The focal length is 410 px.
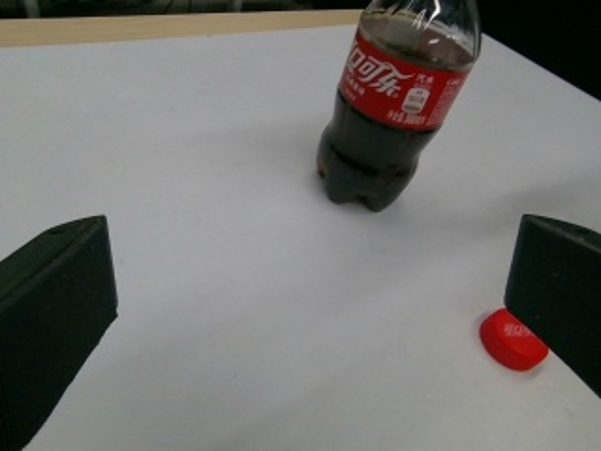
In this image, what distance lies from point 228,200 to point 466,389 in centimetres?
16.1

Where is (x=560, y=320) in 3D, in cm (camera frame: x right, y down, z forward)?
(5.1, 1.9, 8.1)

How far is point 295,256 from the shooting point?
0.23m

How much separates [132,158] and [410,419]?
0.21m

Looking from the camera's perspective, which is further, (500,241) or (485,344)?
(500,241)

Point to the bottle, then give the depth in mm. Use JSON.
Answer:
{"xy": [384, 123], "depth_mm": 211}

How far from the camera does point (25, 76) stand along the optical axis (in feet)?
0.93

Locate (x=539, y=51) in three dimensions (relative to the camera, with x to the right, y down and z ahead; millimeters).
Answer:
(338, -246, 586)

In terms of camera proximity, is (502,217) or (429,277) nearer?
(429,277)

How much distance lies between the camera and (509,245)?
27.4 centimetres

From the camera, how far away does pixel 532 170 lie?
35.0cm

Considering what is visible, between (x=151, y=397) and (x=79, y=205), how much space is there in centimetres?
11.4

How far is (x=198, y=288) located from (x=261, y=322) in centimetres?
3.5

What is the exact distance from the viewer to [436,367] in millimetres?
198

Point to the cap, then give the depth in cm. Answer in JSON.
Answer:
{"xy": [513, 341], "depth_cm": 20.3}

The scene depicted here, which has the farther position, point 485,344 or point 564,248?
point 485,344

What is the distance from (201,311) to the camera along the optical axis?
19.0 cm

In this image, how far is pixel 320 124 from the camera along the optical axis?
12.70 inches

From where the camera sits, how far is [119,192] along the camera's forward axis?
22.8cm
